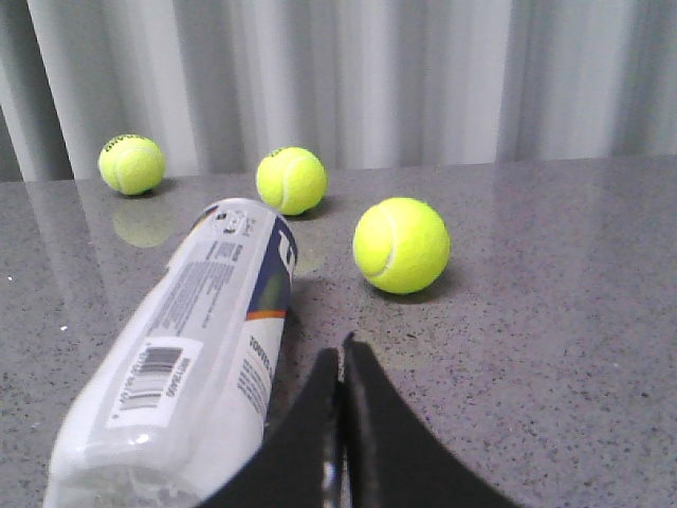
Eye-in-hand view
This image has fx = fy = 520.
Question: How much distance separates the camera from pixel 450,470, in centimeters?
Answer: 6.8 cm

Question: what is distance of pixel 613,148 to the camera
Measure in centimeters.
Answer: 65.9 cm

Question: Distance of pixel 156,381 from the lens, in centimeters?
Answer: 18.6 cm

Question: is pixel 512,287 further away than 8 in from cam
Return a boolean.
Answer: true

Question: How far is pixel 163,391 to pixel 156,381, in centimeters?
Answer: 0.6 cm

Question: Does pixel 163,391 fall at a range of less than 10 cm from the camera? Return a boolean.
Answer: false

